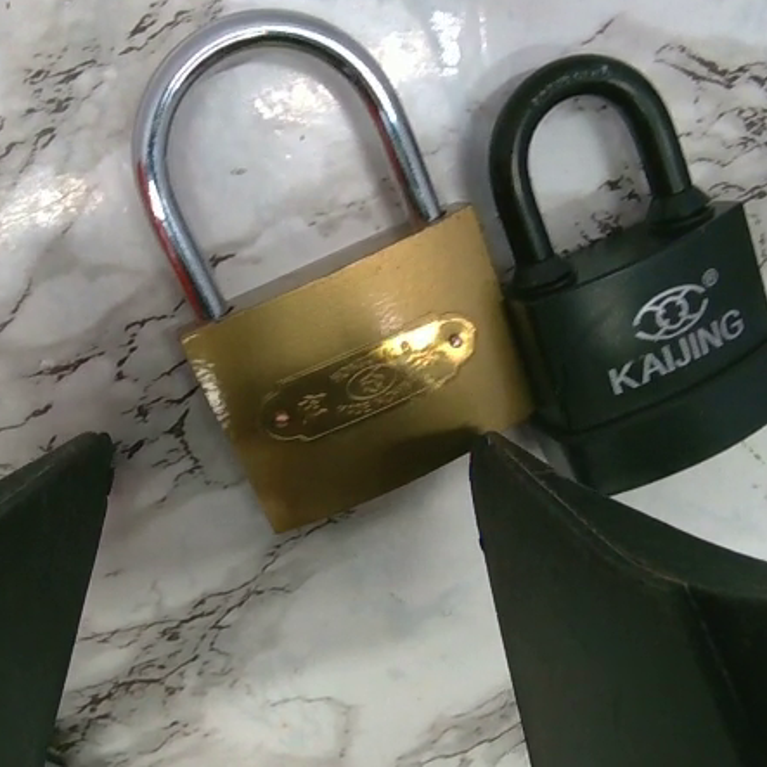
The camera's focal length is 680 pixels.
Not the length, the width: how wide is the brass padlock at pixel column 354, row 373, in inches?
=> 2.2 in.
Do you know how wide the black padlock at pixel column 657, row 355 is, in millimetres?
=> 51 mm.
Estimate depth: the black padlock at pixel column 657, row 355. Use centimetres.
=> 14.0 cm.
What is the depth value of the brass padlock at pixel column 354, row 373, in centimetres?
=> 14.0 cm.
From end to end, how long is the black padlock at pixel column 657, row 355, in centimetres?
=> 9.0 cm.
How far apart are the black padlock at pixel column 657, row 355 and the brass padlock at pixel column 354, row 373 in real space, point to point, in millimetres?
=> 63 mm.
